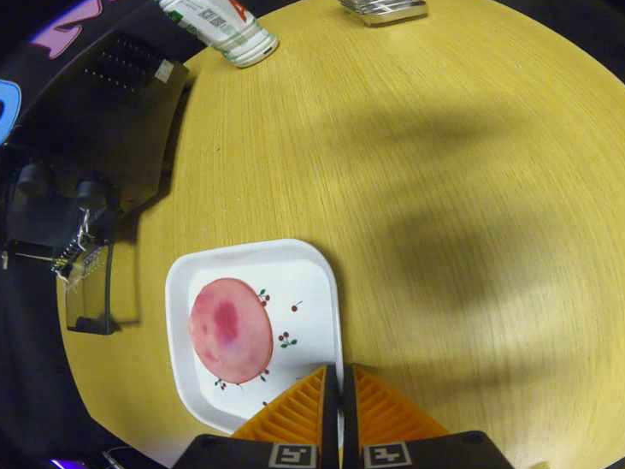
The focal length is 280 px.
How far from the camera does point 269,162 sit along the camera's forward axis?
0.687ft

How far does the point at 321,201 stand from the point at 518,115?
14.9 cm

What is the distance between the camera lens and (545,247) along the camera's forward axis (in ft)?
0.363

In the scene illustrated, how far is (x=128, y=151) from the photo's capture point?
21.3cm

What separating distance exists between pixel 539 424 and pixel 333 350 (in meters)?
0.145

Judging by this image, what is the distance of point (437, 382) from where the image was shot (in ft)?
0.400

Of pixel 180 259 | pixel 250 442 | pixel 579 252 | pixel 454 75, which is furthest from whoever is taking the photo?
pixel 180 259

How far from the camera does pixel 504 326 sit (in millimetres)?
113

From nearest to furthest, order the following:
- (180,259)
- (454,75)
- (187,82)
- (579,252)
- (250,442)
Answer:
(250,442) → (579,252) → (454,75) → (180,259) → (187,82)

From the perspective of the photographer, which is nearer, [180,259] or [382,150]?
[382,150]

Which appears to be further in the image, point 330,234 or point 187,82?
point 187,82

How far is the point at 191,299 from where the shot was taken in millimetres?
213

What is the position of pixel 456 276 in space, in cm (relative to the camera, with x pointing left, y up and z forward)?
(-7.5, -2.4, 13.2)

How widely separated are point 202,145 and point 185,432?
1.157 feet

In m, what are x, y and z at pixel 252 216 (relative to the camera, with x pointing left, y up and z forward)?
(0.045, 0.016, 0.205)

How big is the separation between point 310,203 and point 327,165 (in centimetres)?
3.2

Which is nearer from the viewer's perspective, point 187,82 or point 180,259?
point 180,259

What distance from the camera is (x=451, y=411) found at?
11.3 centimetres

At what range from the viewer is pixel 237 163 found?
22.7 centimetres

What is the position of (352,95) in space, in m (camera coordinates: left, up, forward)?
(-0.027, 0.123, 0.189)

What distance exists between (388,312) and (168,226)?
229 millimetres

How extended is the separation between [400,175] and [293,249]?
8.1cm

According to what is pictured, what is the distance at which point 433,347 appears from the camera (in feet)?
0.422
